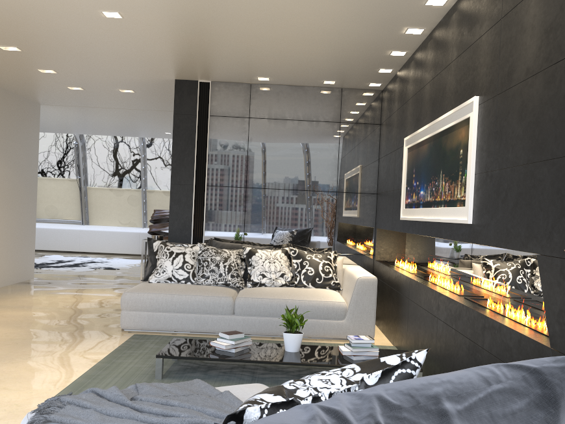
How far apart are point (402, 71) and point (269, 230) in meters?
2.53

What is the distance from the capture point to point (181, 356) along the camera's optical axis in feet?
14.0

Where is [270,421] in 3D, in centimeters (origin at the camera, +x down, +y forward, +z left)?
(35, 96, 2)

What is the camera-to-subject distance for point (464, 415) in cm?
116

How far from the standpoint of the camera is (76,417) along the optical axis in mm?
2236

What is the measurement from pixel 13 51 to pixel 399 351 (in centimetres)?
510

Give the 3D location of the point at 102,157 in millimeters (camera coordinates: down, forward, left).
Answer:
(-1398, 14900, 4624)

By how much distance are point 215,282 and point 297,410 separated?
532 cm

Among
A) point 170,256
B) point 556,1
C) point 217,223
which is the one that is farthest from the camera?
point 217,223

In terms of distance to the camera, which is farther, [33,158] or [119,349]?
[33,158]

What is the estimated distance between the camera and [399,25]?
4.82 meters

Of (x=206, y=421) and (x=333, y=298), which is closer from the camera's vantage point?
(x=206, y=421)

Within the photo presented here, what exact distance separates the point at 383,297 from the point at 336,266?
0.69 meters

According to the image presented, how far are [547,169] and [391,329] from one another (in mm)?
3587

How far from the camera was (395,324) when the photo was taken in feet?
18.8

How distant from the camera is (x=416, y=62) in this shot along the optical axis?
17.8 feet

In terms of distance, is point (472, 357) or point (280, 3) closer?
point (472, 357)

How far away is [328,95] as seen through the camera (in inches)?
286

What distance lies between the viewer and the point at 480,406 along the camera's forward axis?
47.3 inches

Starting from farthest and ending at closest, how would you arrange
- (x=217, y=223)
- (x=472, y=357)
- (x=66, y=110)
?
(x=66, y=110)
(x=217, y=223)
(x=472, y=357)

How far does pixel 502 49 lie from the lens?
326cm

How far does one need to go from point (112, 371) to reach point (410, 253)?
3.85m

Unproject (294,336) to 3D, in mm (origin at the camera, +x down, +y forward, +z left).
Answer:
(984, 4546, -96)
